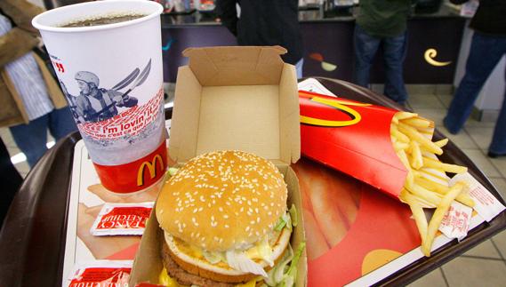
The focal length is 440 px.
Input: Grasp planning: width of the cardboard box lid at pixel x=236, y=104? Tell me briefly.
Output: 11.5 centimetres, roughly.
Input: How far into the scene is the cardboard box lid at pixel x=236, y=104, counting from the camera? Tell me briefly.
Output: Around 42.1 centimetres.
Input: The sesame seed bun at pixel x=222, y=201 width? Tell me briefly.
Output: Maybe 9.4 centimetres.
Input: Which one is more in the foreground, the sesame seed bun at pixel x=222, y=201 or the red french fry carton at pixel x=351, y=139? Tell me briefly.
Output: The closer one is the sesame seed bun.
